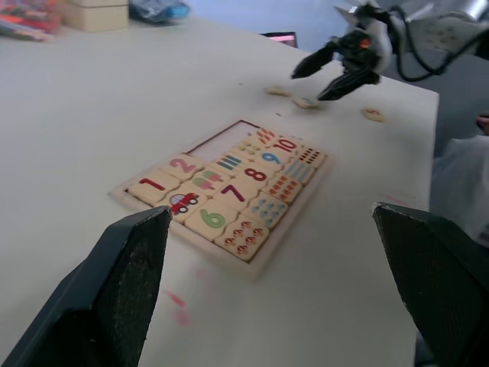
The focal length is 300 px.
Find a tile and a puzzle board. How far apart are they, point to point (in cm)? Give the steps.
Tile: pixel (243, 237), depth ≈ 21.3 cm
Puzzle board: pixel (234, 189), depth ≈ 25.5 cm
Gap across the image ≈ 3.4 cm
Depth gap = 25.5 − 21.3 = 4.2 cm
Distance = √(gap across the image² + depth gap²) = √(3.4² + 4.2²) = 5.4 cm
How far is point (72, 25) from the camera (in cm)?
55.5
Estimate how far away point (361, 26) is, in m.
0.388
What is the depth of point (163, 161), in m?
0.274
